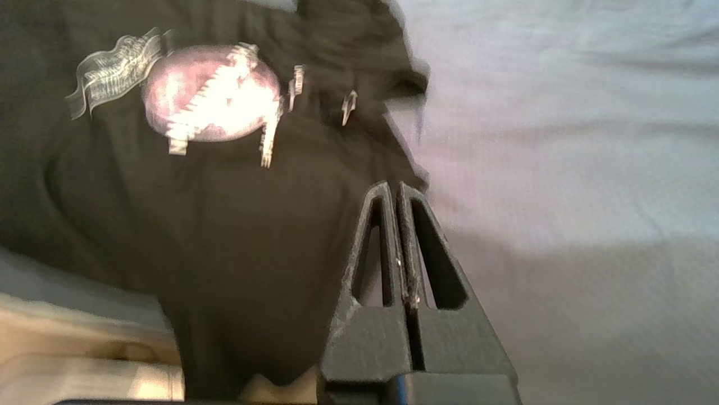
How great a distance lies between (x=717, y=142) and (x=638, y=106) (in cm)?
6.9

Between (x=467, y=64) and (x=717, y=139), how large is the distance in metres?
0.23

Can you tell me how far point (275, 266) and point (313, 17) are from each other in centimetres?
32.6

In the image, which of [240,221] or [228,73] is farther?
[228,73]

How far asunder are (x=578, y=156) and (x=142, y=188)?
0.35 meters

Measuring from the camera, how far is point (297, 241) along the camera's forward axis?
246 millimetres

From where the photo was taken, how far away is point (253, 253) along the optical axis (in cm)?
25.0

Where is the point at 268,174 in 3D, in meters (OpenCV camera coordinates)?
(-0.069, -0.023, 0.278)

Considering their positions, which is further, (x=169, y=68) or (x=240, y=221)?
(x=169, y=68)

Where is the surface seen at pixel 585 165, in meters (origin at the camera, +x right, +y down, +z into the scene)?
(0.182, -0.031, 0.288)

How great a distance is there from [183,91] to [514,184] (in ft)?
1.00

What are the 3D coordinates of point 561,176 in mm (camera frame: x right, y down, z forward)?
(158, -21, 278)

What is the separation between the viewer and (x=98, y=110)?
1.068ft

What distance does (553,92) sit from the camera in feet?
1.16

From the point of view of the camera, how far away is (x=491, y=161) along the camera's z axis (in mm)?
291

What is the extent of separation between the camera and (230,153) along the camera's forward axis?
0.967 feet

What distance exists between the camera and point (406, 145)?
30.5cm

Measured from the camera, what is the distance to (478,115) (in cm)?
33.0

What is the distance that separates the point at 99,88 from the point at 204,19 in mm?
156

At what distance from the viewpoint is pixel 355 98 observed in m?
0.33
